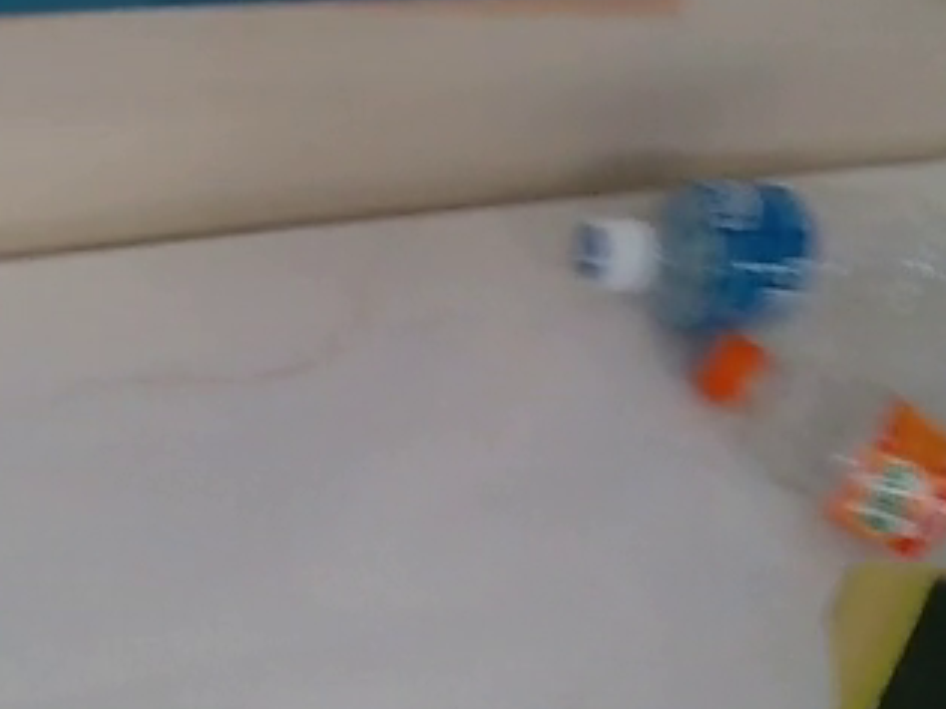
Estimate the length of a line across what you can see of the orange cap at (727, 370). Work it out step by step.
True span ≈ 3.1 cm
Edges: (709, 400), (747, 339)
Apparent span = sqrt((747 - 709)^2 + (400 - 339)^2) = 72 px
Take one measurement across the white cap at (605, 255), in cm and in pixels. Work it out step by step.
True span ≈ 3.7 cm
Edges: (573, 255), (660, 255)
Apparent span = 660 - 573 = 87 px
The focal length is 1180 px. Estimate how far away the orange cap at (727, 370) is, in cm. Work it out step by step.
Depth = focal length * true span / apparent span = 1180 * 3.1 / 72 = 50.8 cm
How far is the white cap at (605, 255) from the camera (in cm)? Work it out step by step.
Depth = focal length * true span / apparent span = 1180 * 3.7 / 87 = 50.2 cm
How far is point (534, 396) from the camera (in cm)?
50.0
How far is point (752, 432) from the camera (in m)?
0.519
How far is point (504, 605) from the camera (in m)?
0.458
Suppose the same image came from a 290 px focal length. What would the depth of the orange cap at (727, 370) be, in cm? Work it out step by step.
Depth = focal length * true span / apparent span = 290 * 3.1 / 72 = 12.5 cm
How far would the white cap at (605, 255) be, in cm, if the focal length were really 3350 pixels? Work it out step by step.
Depth = focal length * true span / apparent span = 3350 * 3.7 / 87 = 142.5 cm
